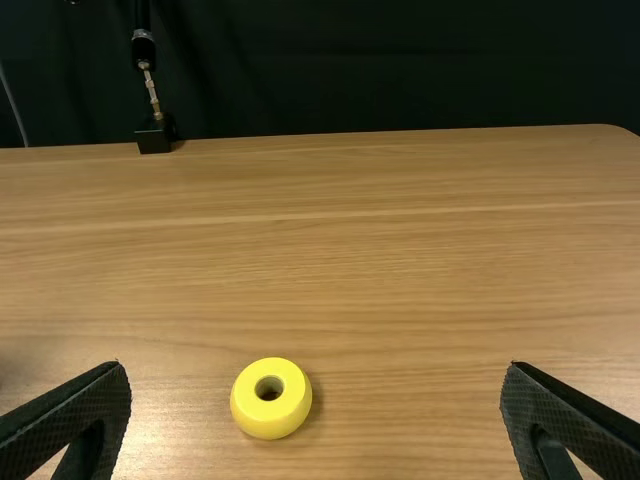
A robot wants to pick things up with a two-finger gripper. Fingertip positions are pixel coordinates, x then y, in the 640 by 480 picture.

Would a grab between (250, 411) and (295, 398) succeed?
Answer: No

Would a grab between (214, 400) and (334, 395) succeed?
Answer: Yes

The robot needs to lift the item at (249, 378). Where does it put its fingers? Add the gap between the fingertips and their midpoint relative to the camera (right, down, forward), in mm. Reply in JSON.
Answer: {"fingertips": [[216, 417], [328, 390]], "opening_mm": 70, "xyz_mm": [-25, 100, 239]}

